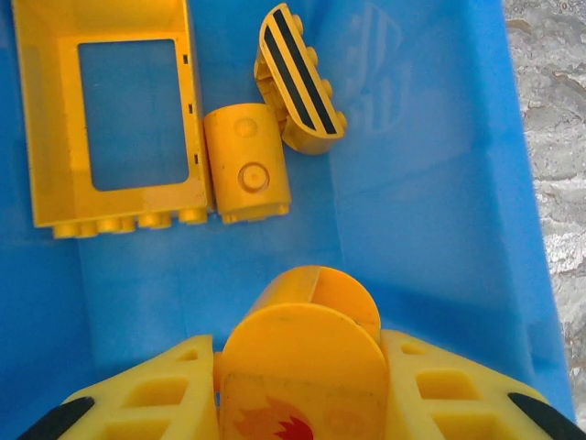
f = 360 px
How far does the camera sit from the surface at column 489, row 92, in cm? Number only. 8.2
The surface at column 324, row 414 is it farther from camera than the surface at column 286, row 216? No.
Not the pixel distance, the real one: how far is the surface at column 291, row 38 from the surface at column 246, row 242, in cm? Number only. 9.5
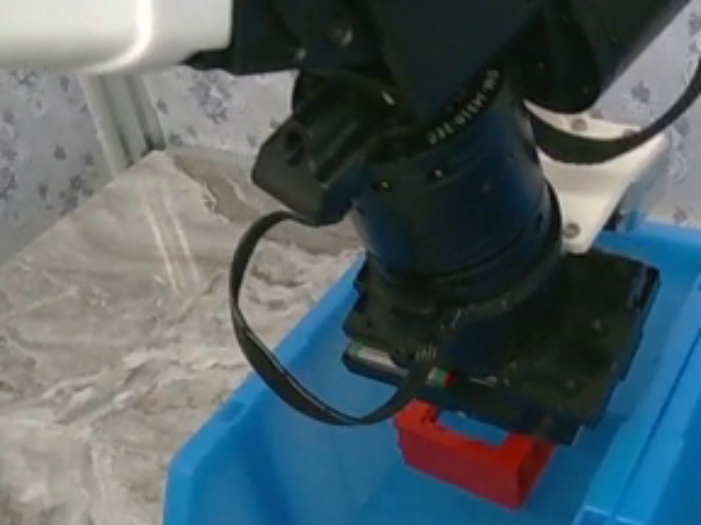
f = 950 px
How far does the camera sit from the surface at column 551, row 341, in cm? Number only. 30.7
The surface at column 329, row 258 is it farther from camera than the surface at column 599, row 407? Yes.
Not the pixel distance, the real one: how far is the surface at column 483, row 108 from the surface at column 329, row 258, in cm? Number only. 40.5
